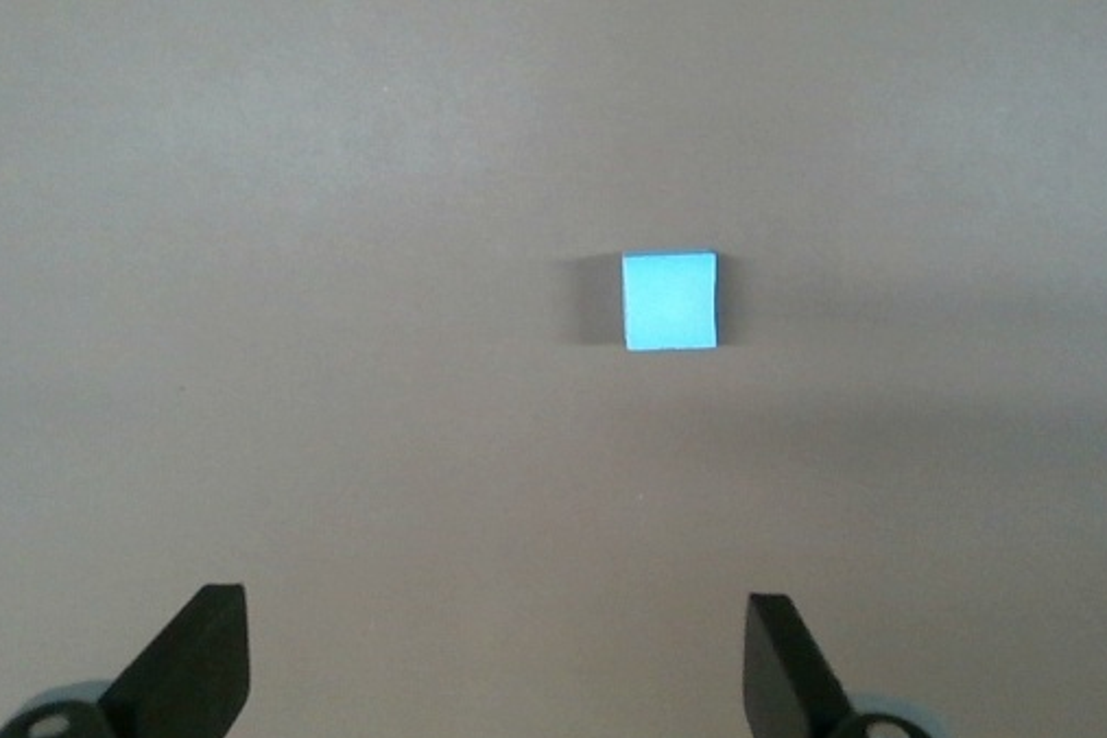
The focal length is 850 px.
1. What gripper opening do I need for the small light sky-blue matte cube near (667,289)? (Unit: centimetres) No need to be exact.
Roughly 6 cm.
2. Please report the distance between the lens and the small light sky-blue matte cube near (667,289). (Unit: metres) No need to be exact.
Looks like 0.55 m.
